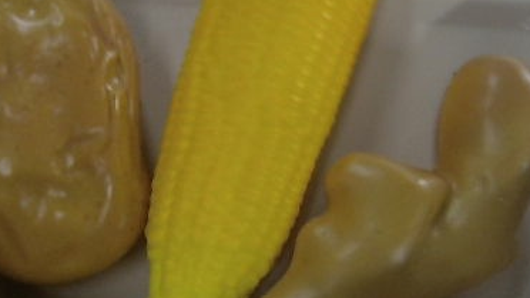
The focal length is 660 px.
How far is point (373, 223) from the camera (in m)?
0.176
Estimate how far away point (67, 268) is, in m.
0.180
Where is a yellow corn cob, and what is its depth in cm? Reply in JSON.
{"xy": [281, 29], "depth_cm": 19.0}
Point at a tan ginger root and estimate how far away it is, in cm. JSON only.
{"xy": [403, 237], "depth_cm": 17.5}
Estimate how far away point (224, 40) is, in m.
0.191
